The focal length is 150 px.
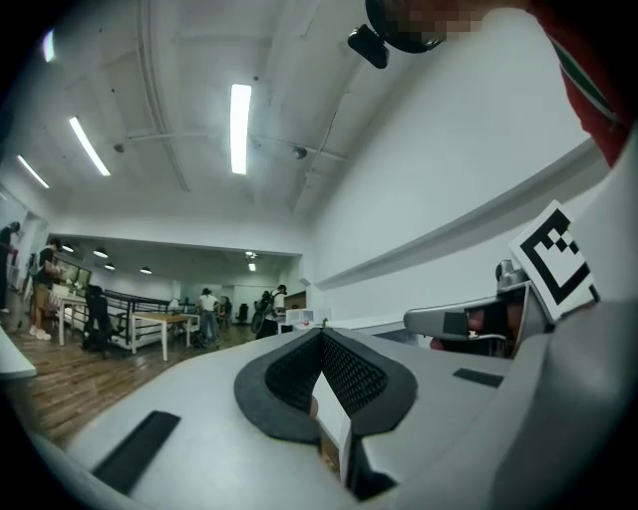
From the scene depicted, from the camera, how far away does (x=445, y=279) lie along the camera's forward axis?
868mm

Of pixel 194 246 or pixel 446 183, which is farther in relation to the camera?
pixel 194 246

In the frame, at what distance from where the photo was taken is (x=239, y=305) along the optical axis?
14.360ft

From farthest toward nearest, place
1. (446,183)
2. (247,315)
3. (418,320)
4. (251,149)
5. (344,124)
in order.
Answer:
1. (247,315)
2. (251,149)
3. (344,124)
4. (446,183)
5. (418,320)

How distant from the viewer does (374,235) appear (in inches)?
55.21

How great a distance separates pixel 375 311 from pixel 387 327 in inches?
45.29

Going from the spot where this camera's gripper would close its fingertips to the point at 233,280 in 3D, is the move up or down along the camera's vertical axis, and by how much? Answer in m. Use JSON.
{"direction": "down", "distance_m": 0.842}

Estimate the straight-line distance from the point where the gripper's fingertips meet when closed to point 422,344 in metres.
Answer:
0.58

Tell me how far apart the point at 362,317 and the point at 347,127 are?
2383 mm

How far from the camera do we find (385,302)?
138.3 cm

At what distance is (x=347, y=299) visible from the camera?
2.01m

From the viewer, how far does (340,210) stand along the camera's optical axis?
209.1 centimetres

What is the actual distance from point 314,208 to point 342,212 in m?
1.27

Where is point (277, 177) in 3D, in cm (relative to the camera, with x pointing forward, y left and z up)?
(249.9, 77.3, 137.0)

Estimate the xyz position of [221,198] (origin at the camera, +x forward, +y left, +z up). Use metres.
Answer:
(2.739, 2.076, 1.155)

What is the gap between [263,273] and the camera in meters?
4.96

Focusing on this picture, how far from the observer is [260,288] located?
4779mm

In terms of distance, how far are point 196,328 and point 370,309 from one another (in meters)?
3.92

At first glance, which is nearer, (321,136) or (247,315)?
(321,136)

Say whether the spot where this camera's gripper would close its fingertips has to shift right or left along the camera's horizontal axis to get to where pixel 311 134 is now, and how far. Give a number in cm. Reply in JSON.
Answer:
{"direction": "left", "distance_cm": 13.5}

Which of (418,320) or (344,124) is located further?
(344,124)

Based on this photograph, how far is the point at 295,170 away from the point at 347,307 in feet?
7.66

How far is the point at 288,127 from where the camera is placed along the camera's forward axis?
1.67 m

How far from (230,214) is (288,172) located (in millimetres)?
1436

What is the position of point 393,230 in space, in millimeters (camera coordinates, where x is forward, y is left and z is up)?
(1183, -610, 192)

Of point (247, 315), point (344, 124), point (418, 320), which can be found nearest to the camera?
point (418, 320)

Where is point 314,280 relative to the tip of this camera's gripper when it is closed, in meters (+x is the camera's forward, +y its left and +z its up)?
(2.703, 0.120, -0.459)
